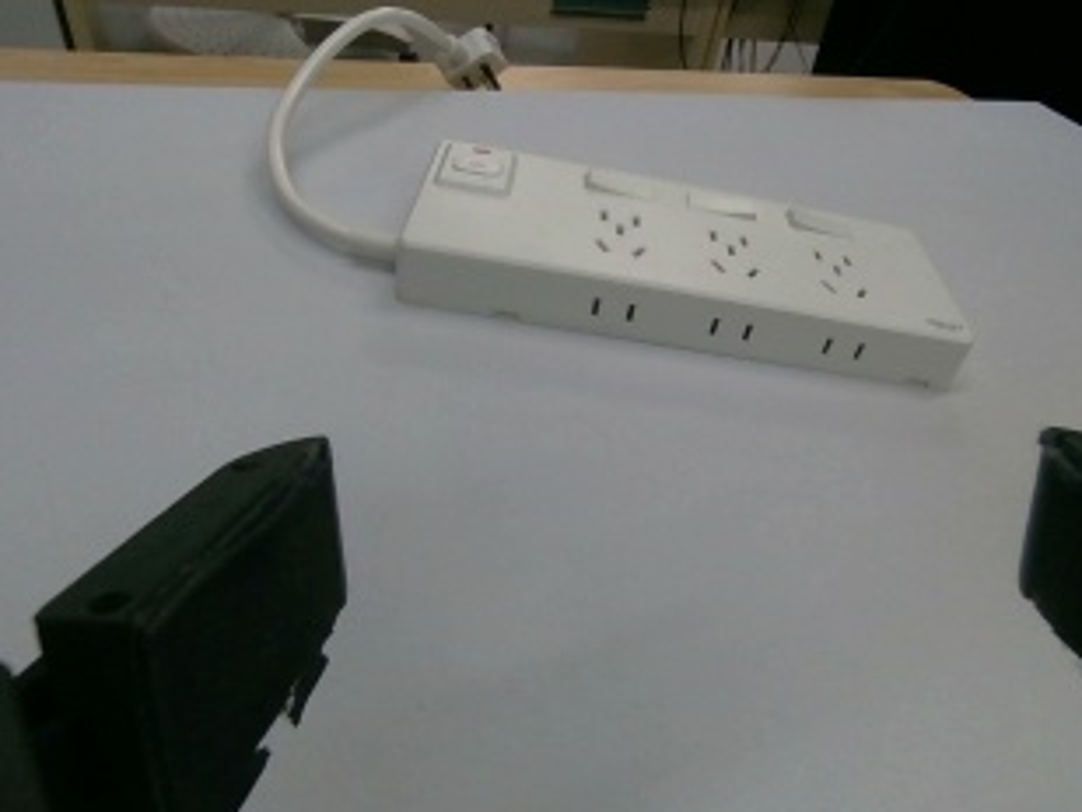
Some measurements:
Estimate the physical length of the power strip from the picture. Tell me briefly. It's about 21.3 centimeters long.
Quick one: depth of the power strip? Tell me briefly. The depth is 27.6 centimeters.
